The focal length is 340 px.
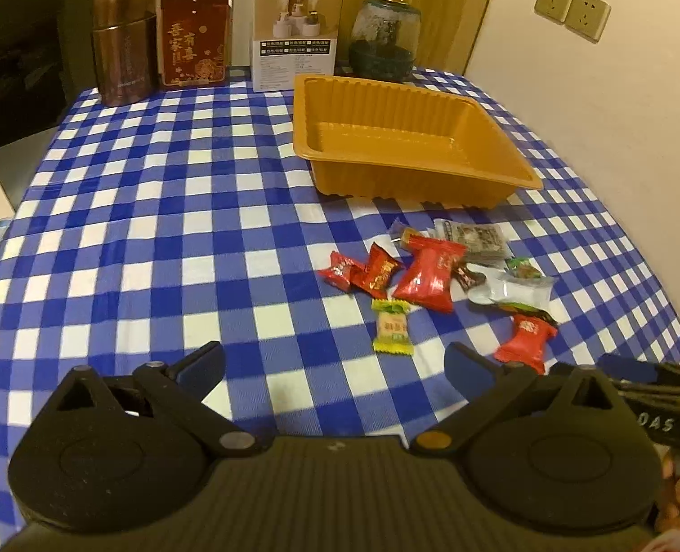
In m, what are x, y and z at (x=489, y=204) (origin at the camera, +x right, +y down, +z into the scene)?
(0.179, -0.084, 0.366)

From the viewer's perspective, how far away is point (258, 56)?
42.4 centimetres

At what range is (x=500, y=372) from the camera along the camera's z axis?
0.093 metres

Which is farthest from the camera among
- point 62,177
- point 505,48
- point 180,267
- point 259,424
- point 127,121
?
point 505,48

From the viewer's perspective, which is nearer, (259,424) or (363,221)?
(259,424)

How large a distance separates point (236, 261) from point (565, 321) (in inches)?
12.90

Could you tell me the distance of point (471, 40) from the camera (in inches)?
24.34

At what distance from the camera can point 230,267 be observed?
10.67 inches

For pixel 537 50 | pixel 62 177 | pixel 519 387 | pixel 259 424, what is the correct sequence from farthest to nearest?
1. pixel 537 50
2. pixel 62 177
3. pixel 259 424
4. pixel 519 387

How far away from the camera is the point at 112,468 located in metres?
0.044

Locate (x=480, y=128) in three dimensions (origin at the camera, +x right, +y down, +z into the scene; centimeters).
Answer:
(19.9, -20.7, 41.3)

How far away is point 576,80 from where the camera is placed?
0.426m

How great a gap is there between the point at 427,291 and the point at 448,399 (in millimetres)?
88

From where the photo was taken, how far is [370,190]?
0.336 metres

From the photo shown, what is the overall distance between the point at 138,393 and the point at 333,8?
21.00 inches

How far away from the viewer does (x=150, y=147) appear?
0.349m

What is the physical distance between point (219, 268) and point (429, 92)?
377mm

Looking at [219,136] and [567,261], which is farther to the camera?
[219,136]

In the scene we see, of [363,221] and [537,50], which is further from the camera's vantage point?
[537,50]

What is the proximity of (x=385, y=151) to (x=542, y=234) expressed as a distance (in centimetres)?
23.0

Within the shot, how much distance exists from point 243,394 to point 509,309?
0.758 feet

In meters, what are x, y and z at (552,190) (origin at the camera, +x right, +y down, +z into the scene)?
(0.336, -0.132, 0.442)

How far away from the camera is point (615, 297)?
1.066ft
